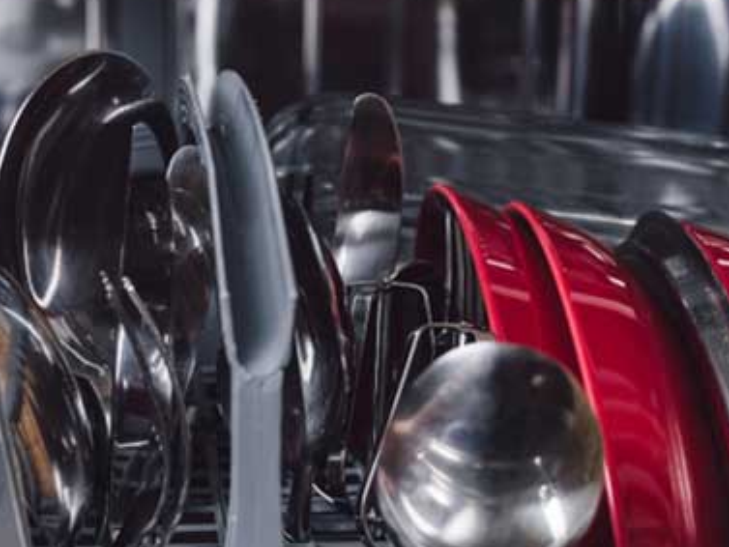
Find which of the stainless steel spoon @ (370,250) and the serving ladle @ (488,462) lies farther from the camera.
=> stainless steel spoon
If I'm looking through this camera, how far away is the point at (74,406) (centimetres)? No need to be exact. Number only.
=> 46
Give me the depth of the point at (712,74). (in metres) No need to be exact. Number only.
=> 0.66
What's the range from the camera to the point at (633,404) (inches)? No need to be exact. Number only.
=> 17
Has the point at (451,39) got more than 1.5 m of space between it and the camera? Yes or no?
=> No.
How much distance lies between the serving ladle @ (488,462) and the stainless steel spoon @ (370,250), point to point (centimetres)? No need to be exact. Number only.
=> 17
